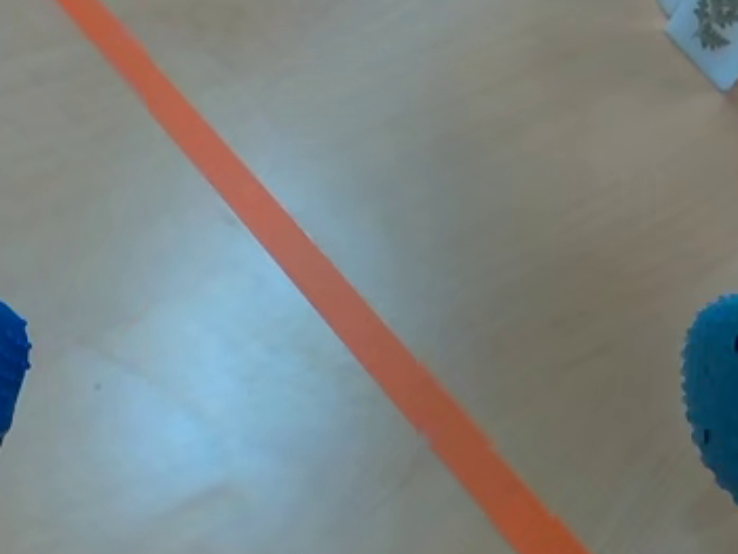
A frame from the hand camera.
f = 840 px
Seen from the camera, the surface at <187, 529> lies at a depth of 27 cm.
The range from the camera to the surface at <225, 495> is 27 cm.
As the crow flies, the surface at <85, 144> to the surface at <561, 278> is 21 cm.
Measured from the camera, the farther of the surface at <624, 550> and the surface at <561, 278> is the surface at <561, 278>.
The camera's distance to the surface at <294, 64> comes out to 40 cm.
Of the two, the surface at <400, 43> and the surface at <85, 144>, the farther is the surface at <400, 43>.
